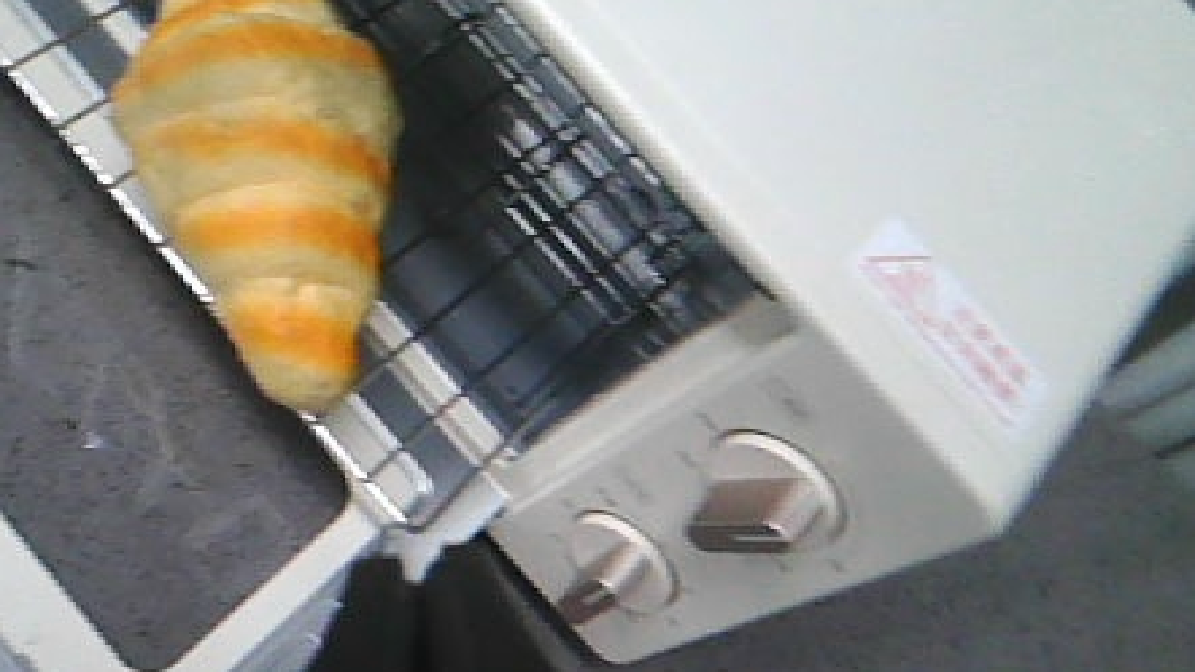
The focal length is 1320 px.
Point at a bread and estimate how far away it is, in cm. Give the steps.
Location: (254, 106)
Edges: (166, 226), (388, 93)
Size in pixels = sqrt((388 - 166)**2 + (226 - 93)**2) = 259 px
Actual size ~ 7.4 cm
Depth = focal length * actual size / size in pixels = 1320 * 7.4 / 259 = 37.7 cm
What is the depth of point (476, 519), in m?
0.421
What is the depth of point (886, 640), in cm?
51.6
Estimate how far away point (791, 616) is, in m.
0.503
